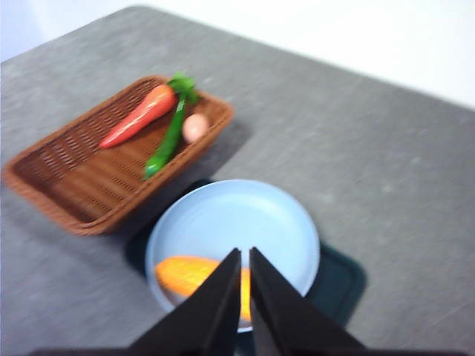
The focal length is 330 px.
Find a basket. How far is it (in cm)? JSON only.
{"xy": [86, 187], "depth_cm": 48.4}
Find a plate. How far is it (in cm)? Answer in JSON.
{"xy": [225, 215], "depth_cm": 45.4}
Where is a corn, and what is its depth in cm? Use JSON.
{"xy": [180, 274], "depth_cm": 35.6}
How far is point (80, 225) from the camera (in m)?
0.38
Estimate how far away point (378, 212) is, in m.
0.47
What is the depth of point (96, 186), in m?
0.48
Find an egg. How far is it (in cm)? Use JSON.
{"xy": [197, 122], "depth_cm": 52.0}
